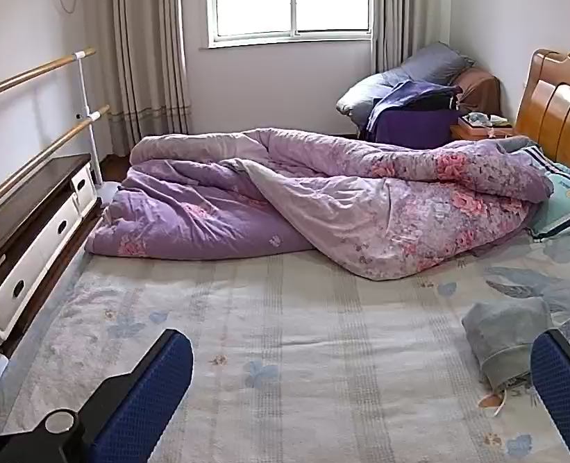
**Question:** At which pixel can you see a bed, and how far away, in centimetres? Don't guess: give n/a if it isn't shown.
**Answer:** (x=292, y=391), 88 centimetres

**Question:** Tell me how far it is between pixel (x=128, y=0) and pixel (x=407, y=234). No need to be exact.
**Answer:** 298 centimetres

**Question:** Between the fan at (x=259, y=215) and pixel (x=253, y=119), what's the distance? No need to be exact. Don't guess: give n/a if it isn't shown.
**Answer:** n/a

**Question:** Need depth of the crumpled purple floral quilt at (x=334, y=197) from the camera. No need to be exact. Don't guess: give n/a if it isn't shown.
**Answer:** 136 centimetres

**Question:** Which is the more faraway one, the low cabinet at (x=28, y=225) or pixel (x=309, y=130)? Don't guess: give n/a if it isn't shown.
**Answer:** Pixel (x=309, y=130)

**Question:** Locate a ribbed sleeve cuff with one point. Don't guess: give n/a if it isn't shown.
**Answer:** n/a

